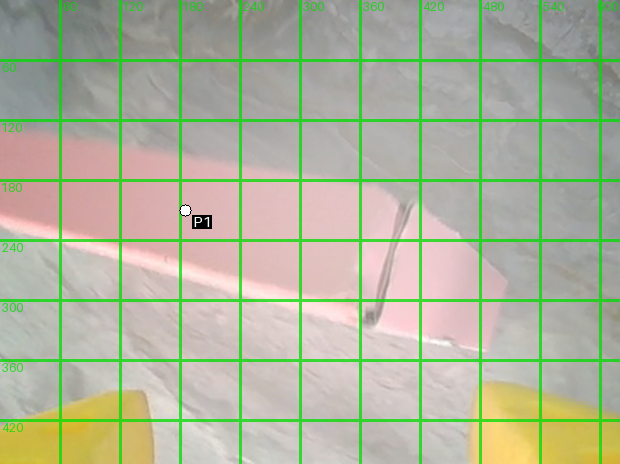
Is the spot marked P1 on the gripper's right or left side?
Left.
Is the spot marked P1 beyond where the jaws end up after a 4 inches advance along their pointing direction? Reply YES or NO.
NO.
